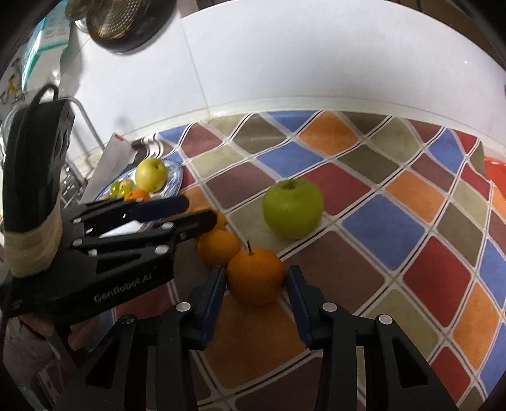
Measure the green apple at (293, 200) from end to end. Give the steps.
True size ≈ 4.7 cm
Edges: (293, 179), (293, 239)
Size in pixels = 239 - 179 = 60 px
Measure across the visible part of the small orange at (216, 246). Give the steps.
True size ≈ 3.1 cm
Edges: (204, 261), (230, 232)
Size in pixels = √((230 - 204)² + (261 - 232)²) = 39 px
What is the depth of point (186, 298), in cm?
14.6
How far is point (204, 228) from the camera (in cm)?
14.9
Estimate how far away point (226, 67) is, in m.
0.240
